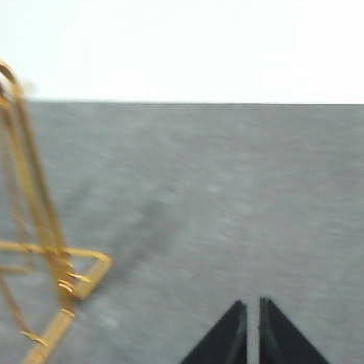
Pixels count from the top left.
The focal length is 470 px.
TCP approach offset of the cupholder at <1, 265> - 23.7 centimeters
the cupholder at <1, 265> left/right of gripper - left
